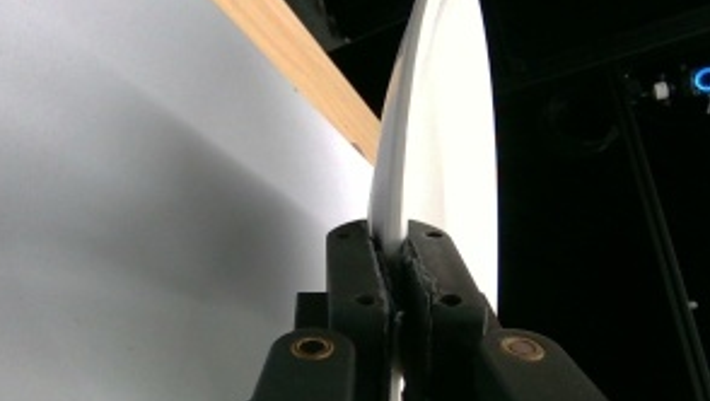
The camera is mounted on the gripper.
Q1. How far is the spot at pixel (22, 134) from the spot at pixel (694, 56) (m)?
A1. 1.63

Q2. Which is further off, the spot at pixel (701, 259) or the spot at pixel (22, 134)?
A2. spot at pixel (701, 259)

Q3. How far from the camera would you say the spot at pixel (170, 312) is (m)?
A3. 0.18

Q4. Give me the range from the camera to the spot at pixel (658, 121). I need it in m.
A4. 1.42

Q5. Estimate the distance from the camera to the spot at pixel (694, 56). I need it in m.
A5. 1.41

